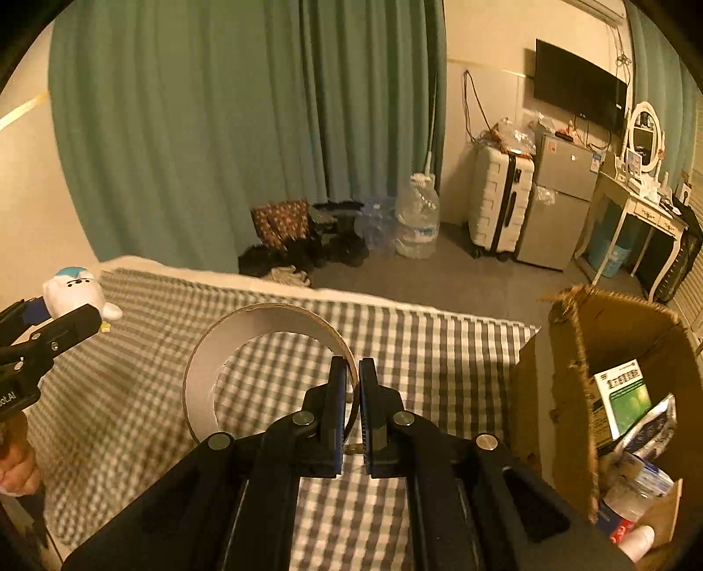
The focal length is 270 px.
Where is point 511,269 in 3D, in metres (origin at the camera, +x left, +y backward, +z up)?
(-0.940, -1.383, 0.147)

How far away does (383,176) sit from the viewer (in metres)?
1.787

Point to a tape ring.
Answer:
(263, 351)

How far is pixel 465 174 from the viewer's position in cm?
153.0

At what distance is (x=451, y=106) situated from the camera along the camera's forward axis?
128.2 cm

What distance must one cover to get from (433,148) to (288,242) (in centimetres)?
110.9

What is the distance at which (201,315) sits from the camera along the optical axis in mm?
384

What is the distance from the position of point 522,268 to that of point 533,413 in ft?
4.974

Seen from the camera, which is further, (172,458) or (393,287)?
(393,287)

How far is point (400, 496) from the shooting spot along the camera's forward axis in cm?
20.4

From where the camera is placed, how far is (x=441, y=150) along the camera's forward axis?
4.887 feet

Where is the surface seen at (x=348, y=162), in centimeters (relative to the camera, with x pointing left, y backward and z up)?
(1.8, -179.2, 95.3)

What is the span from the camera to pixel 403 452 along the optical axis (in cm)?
7.2

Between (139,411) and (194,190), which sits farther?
(194,190)

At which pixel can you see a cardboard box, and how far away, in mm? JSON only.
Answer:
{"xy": [571, 395], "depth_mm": 128}

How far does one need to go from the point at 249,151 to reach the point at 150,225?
2.346 feet

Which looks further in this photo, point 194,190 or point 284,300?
point 194,190

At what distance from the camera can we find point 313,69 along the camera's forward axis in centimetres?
131.9

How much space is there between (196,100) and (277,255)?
0.935 meters
